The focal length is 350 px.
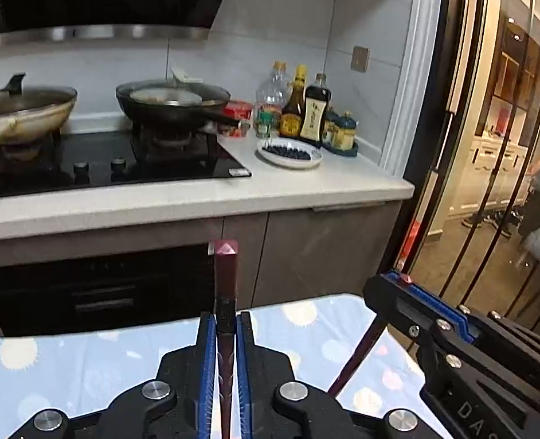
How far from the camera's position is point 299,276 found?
3.465 feet

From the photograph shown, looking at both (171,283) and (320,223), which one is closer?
(171,283)

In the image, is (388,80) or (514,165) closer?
(388,80)

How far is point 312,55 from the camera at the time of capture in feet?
4.38

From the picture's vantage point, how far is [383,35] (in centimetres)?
107.1

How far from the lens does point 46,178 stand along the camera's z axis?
0.71 meters

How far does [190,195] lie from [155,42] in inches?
25.44

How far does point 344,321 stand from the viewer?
1.918 ft

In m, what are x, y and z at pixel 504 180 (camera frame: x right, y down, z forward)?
(2.555, -0.430, 3.185)

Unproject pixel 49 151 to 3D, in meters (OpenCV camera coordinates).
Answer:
(-0.604, -0.194, 0.825)

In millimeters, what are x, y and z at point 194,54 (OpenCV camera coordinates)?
(-251, -584, 1126)

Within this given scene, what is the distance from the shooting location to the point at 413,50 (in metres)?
0.96

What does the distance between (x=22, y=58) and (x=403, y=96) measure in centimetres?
123.7

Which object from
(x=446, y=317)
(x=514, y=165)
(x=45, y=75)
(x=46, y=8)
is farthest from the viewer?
(x=514, y=165)

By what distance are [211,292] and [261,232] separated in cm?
21.0

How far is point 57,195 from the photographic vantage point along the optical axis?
26.14 inches

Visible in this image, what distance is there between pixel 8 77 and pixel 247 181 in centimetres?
86.0

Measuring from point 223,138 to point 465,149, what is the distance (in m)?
1.93

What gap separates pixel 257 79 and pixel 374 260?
0.80m

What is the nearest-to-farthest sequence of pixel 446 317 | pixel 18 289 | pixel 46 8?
pixel 446 317 < pixel 18 289 < pixel 46 8

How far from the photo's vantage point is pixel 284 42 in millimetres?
1259

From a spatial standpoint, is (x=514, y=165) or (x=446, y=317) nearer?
(x=446, y=317)

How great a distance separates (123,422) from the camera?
0.196 ft
